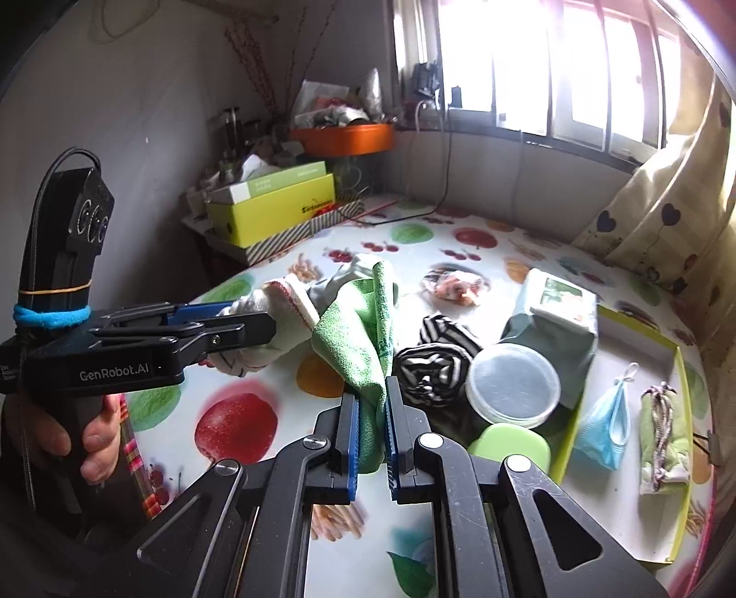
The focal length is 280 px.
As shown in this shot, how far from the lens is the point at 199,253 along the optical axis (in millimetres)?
1027

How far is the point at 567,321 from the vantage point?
201 mm

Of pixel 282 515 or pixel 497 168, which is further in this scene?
pixel 497 168

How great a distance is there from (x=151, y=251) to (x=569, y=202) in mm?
1377

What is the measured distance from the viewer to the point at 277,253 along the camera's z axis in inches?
18.95

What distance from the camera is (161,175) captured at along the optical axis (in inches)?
30.63

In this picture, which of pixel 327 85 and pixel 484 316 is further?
pixel 327 85

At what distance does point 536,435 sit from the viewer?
13.7 centimetres

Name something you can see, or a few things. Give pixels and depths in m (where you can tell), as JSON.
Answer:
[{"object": "yellow-green tray", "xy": [680, 368]}, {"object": "striped black-and-white roll", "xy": [432, 368], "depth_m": 0.224}, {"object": "green cloth", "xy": [363, 331], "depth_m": 0.129}, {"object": "round lidded container", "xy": [513, 391], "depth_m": 0.167}, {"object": "blue pouch", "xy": [604, 428]}]

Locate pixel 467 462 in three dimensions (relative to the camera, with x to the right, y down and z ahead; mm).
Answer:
(28, 42, 68)

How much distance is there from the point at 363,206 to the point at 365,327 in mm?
581

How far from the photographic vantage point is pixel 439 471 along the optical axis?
68 millimetres

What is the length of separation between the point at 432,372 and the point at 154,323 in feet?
0.70

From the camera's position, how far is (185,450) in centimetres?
19.7

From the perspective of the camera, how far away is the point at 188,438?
0.21 m

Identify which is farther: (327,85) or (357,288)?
(327,85)

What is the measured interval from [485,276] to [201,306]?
36.8 centimetres

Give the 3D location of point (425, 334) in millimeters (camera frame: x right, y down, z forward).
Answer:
(56, 21, 272)
